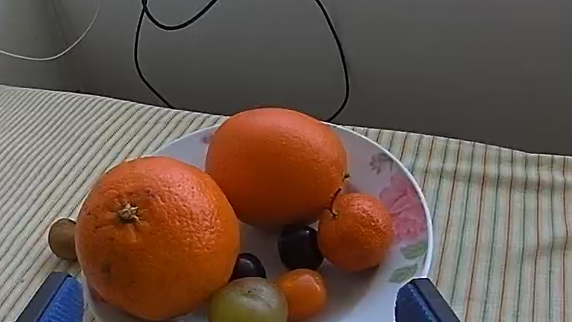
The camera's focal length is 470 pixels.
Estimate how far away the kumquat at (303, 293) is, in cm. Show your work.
Physical span ≈ 2.4 cm
Edges: (294, 269), (312, 318)
Span in pixels = sqrt((312 - 294)^2 + (318 - 269)^2) = 52 px
Depth = focal length * physical span / span in pixels = 470 * 2.4 / 52 = 21.7 cm
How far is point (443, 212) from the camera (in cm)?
25.3
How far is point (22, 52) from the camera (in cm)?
60.2
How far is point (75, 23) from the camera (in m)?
0.623
